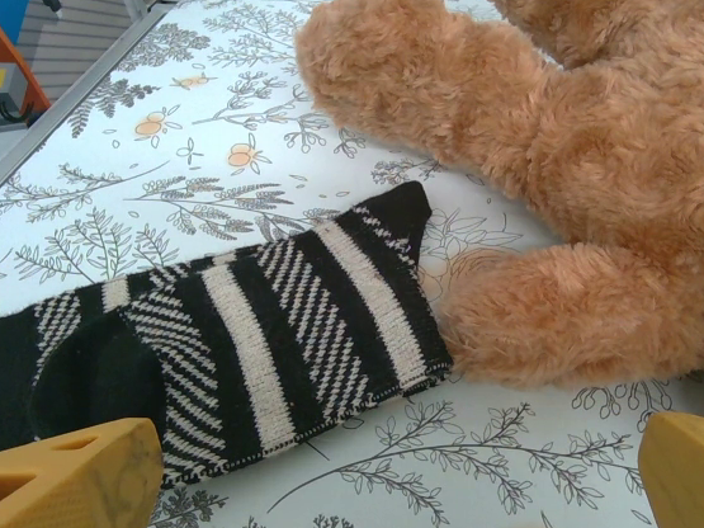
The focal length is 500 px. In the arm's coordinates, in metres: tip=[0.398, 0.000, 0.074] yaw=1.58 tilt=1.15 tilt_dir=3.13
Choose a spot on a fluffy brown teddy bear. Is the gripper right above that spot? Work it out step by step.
Fluffy brown teddy bear: at (652, 144)
Spot straight below the gripper: (393, 526)
Gap right in the picture ≈ 0.079 m
Gap up in the picture ≈ 0.091 m
Picture right, in the arm's axes = (cos(yaw), sin(yaw)) = (cos(1.58), sin(1.58)) = (-0.009, 1.000)
Picture up, in the arm's axes = (-sin(yaw), cos(yaw)) = (-1.000, -0.009)
Move = gap right · picture right + gap up · picture up = 0.079 · (-0.009, 1.000) + 0.091 · (-1.000, -0.009) = (-0.092, 0.078) m
Target = tip + move = (0.398, 0.000) + (-0.092, 0.078) = (0.306, 0.078) m
Length of the move = √((-0.092)² + 0.078²) = 0.121 m
Lined up (within 0.02 m)? 0.121 ≥ 0.02, so no
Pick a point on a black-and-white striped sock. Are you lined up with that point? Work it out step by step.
Black-and-white striped sock: at (260, 350)
Spot straight below the gripper: (393, 526)
Gap right in the picture ≈ -0.045 m
Gap up in the picture ≈ 0.050 m
Picture right, in the arm's axes = (cos(yaw), sin(yaw)) = (cos(1.58), sin(1.58)) = (-0.009, 1.000)
Picture up, in the arm's axes = (-sin(yaw), cos(yaw)) = (-1.000, -0.009)
Move = gap right · picture right + gap up · picture up = -0.045 · (-0.009, 1.000) + 0.050 · (-1.000, -0.009) = (-0.050, -0.045) m
Target = tip + move = (0.398, 0.000) + (-0.050, -0.045) = (0.348, -0.045) m
Length of the move = √((-0.050)² + (-0.045)²) = 0.067 m
Lined up (within 0.02 m)? 0.067 ≥ 0.02, so no
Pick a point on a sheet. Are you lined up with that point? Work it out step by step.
Sheet: at (198, 152)
Spot straight below the gripper: (393, 526)
Gap right in the picture ≈ -0.096 m
Gap up in the picture ≈ 0.169 m
Picture right, in the arm's axes = (cos(yaw), sin(yaw)) = (cos(1.58), sin(1.58)) = (-0.009, 1.000)
Picture up, in the arm's axes = (-sin(yaw), cos(yaw)) = (-1.000, -0.009)
Move = gap right · picture right + gap up · picture up = -0.096 · (-0.009, 1.000) + 0.169 · (-1.000, -0.009) = (-0.168, -0.098) m
Target = tip + move = (0.398, 0.000) + (-0.168, -0.098) = (0.230, -0.098) m
Length of the move = √((-0.168)² + (-0.098)²) = 0.194 m
Lined up (within 0.02 m)? 0.194 ≥ 0.02, so no
